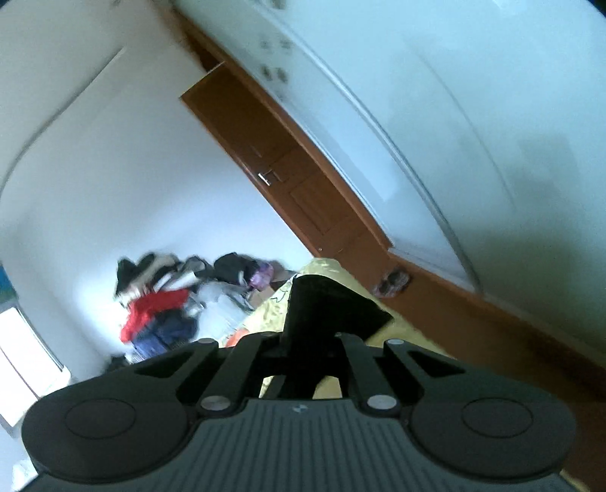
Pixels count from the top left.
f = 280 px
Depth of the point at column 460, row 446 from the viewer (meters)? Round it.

0.04

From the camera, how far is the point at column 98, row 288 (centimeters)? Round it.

239

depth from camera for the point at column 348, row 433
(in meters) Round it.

0.05

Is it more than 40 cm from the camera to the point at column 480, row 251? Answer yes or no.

yes

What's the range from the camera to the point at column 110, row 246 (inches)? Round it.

92

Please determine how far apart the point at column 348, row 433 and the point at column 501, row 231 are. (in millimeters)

576

